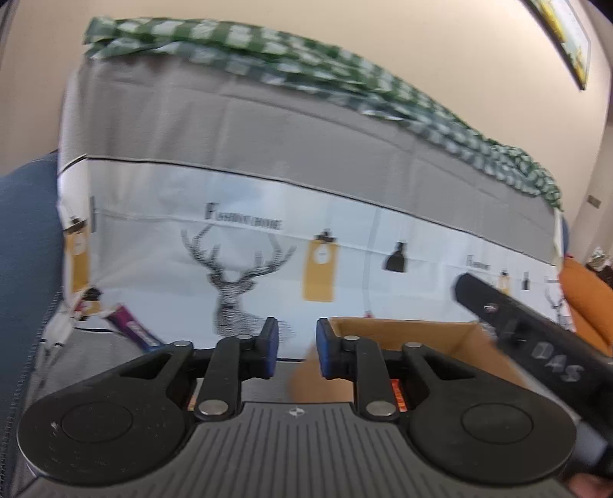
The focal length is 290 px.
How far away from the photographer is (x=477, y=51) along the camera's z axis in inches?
23.79

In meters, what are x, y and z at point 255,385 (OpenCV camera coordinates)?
(-0.056, 0.168, 0.343)

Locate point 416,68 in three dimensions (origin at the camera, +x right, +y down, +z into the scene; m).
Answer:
(0.326, -0.518, 0.610)

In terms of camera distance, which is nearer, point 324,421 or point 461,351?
point 324,421

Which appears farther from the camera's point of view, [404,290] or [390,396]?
[404,290]

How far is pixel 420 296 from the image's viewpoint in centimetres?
59.3

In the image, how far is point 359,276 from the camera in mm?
555

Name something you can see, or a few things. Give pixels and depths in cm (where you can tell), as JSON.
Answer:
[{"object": "printed cloth", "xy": [345, 245], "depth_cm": 54.2}, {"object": "box", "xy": [402, 337]}, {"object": "purple snack bar", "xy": [132, 330], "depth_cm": 32.7}]

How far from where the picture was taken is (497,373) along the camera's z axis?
13.04 inches

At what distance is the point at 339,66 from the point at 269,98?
0.148m

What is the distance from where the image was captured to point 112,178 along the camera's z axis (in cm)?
37.8

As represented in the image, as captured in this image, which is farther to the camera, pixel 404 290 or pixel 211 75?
pixel 404 290

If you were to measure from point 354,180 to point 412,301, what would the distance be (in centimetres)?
29.0

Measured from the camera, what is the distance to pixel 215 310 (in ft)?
1.436

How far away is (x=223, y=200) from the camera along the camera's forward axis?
1.505 ft

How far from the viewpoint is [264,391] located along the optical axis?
33.9 cm

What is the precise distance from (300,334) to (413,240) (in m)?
0.324

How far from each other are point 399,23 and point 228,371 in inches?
33.61
